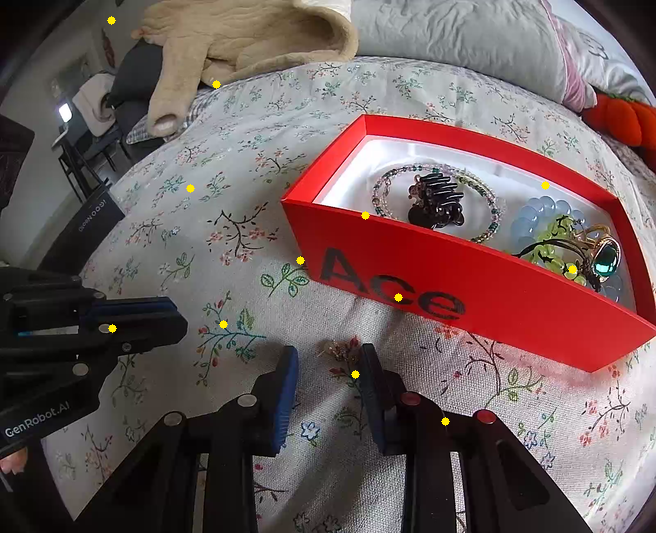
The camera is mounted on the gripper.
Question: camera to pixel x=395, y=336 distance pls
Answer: around 11.4 cm

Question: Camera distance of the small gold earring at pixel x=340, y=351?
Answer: around 11.9 cm

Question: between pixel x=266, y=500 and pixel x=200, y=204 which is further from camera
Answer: pixel x=200, y=204

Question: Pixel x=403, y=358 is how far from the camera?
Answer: around 10.7 cm

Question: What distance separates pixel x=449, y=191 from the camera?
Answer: around 8.7 cm

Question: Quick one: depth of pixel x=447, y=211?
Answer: around 8.9 cm

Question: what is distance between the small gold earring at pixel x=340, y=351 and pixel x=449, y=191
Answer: around 8.7 cm

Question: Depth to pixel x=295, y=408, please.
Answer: around 10.7 cm

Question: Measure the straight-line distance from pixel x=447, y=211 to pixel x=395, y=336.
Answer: around 6.1 cm

